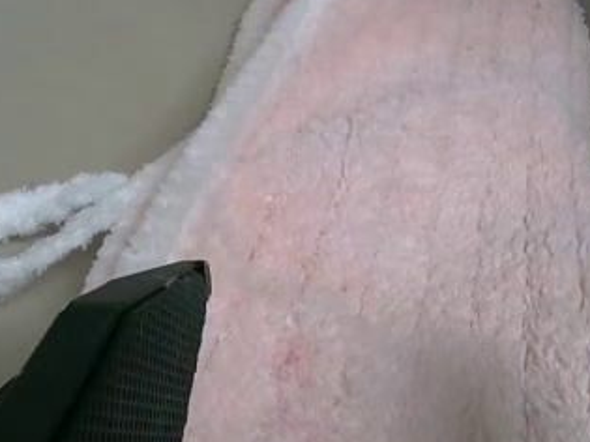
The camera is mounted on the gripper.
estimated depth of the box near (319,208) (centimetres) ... not visible
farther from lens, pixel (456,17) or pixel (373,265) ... pixel (456,17)
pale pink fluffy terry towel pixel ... (433,244)
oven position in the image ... no oven in view
